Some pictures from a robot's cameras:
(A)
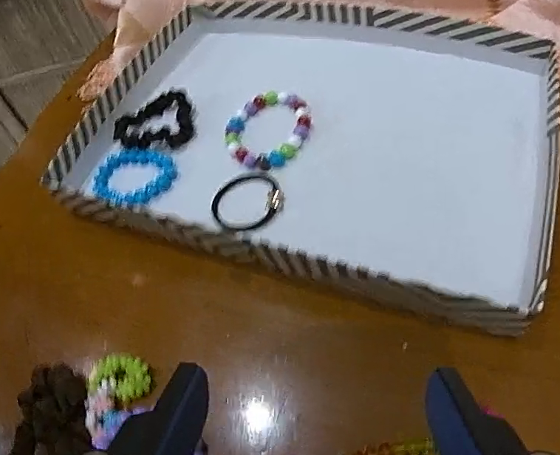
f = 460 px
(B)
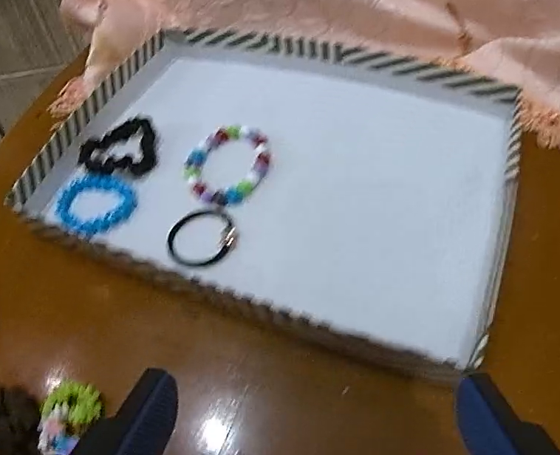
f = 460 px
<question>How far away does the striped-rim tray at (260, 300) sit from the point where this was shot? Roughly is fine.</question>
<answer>About 22 cm from the camera.</answer>
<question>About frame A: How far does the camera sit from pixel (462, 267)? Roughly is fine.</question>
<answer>The depth is 23 cm.</answer>
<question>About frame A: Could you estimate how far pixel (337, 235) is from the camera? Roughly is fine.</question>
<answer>Looks like 26 cm.</answer>
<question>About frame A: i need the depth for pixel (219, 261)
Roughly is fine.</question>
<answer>I'd estimate 27 cm.</answer>
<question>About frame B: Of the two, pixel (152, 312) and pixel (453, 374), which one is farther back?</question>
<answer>Probably pixel (152, 312).</answer>
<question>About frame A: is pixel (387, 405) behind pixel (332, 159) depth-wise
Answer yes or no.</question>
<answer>No</answer>
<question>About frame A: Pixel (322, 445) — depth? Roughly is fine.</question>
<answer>It's about 20 cm away.</answer>
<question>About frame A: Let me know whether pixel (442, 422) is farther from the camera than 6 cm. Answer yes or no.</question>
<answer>Yes</answer>
